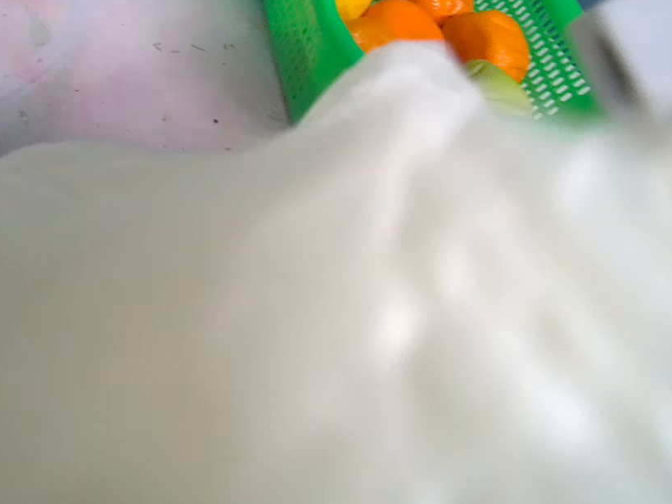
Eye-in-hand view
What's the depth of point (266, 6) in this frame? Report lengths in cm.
41.2 centimetres.
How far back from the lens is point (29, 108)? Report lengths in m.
0.276 metres.
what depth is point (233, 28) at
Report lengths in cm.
39.4 centimetres.
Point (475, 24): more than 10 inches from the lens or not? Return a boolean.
True
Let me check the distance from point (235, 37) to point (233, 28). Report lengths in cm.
0.9 centimetres.
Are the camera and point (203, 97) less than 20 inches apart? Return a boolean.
True
